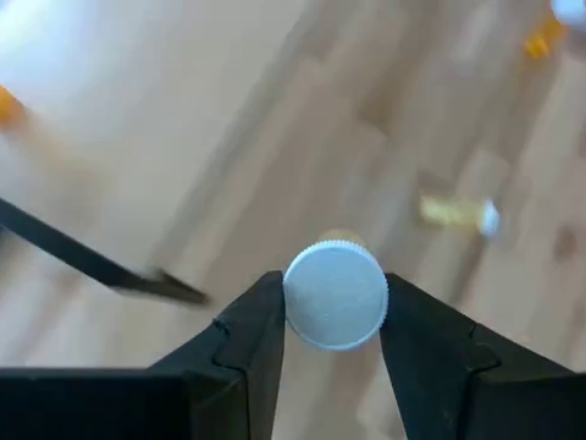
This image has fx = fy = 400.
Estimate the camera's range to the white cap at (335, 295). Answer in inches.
3.8

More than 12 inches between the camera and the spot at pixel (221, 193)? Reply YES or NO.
YES

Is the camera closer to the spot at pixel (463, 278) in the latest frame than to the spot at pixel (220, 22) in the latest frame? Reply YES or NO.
YES

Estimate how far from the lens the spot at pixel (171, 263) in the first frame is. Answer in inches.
14.5

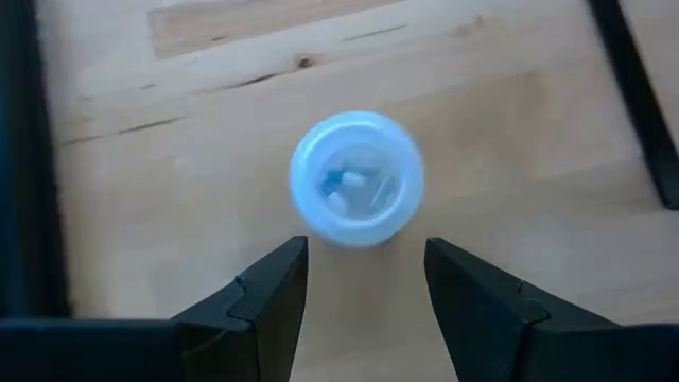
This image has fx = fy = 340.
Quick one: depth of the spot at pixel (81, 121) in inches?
6.1

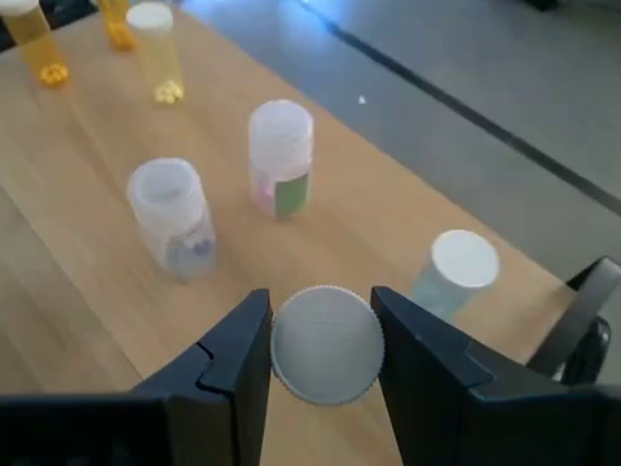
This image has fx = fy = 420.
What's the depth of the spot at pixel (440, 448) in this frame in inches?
2.7

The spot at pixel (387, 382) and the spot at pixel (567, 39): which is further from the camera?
spot at pixel (567, 39)

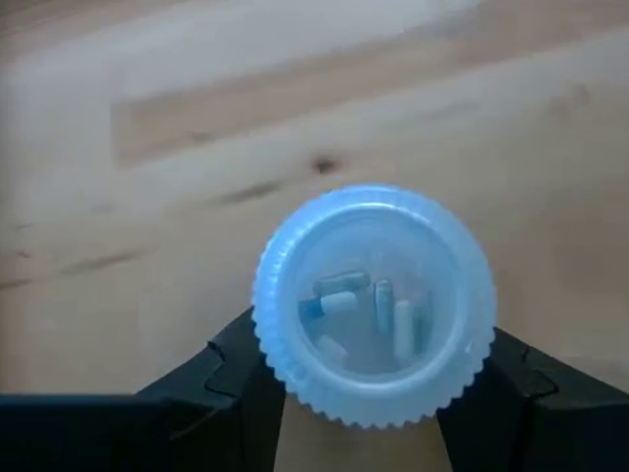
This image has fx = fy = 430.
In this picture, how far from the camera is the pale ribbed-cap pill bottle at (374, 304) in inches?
2.9

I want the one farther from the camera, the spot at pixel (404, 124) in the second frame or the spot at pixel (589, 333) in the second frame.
spot at pixel (404, 124) in the second frame

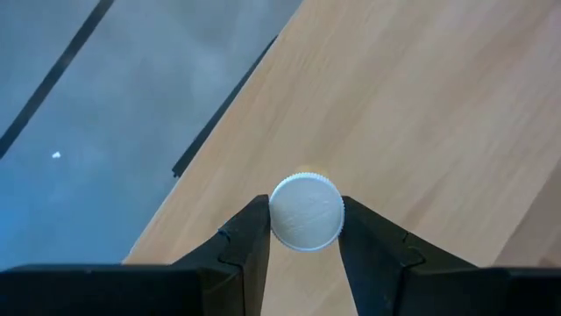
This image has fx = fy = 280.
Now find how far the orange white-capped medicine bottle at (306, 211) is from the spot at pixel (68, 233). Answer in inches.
62.3

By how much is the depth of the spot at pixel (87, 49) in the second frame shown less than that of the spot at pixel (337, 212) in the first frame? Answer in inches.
8.5

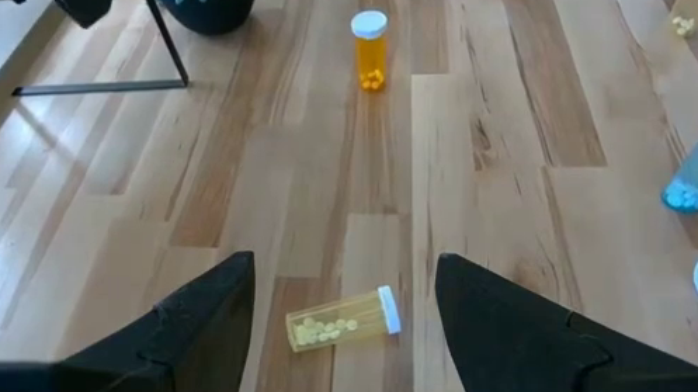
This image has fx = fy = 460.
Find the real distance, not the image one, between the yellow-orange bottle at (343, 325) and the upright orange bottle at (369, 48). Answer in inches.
8.4

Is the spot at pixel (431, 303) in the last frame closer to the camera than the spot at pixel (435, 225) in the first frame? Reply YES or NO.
YES

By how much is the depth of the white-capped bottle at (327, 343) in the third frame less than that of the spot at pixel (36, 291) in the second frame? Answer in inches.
1.8

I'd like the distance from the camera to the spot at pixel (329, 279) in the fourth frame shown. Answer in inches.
2.9

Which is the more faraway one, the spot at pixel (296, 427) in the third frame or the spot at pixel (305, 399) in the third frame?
spot at pixel (296, 427) in the third frame

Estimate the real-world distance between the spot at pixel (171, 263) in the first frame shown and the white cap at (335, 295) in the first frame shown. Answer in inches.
11.8

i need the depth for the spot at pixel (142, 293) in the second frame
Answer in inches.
5.7

